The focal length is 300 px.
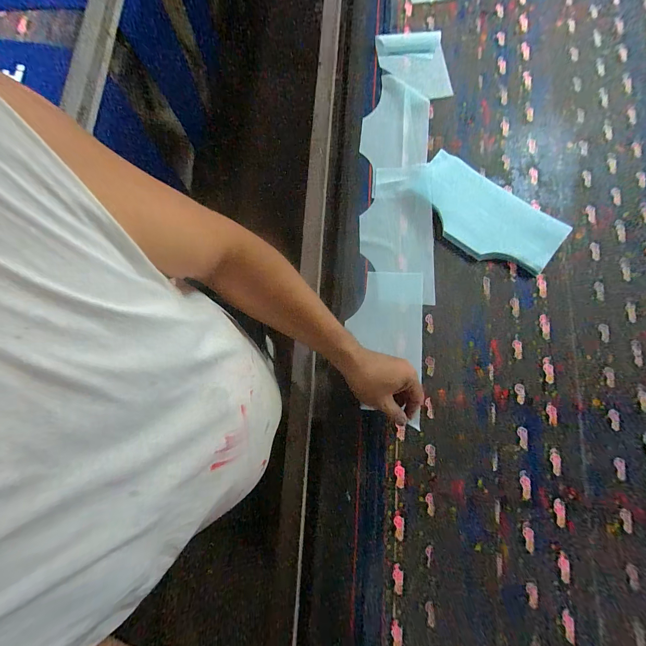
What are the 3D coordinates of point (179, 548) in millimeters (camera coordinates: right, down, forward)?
(-139, 220, 293)

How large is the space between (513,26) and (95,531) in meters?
1.135

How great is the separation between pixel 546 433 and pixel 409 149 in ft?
1.935

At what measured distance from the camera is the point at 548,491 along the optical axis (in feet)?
1.629

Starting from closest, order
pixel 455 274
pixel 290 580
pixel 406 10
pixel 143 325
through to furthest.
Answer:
pixel 143 325
pixel 290 580
pixel 455 274
pixel 406 10

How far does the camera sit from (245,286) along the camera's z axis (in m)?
0.375

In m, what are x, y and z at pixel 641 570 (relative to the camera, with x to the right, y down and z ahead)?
(0.494, 0.385, 0.468)

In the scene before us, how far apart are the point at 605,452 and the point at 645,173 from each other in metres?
0.565

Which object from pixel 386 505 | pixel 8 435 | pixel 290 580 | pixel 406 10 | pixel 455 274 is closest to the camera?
pixel 8 435

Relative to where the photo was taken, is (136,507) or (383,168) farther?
(383,168)

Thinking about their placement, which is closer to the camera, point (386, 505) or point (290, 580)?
point (290, 580)

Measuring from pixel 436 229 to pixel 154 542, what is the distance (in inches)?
24.23

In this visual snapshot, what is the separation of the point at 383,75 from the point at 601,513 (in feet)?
3.053

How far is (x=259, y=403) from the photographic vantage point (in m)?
0.375

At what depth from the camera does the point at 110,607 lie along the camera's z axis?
230 mm

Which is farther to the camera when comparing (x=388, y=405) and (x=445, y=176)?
(x=445, y=176)

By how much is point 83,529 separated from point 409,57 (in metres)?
0.945

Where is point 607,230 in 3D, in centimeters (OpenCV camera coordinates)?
(55.5, -18.0, 58.7)

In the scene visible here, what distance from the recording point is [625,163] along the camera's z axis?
0.618 m

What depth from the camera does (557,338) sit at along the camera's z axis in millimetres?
543

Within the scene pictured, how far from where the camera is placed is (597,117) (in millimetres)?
646

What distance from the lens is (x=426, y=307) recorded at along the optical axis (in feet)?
1.835

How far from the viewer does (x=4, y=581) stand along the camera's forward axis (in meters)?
0.163
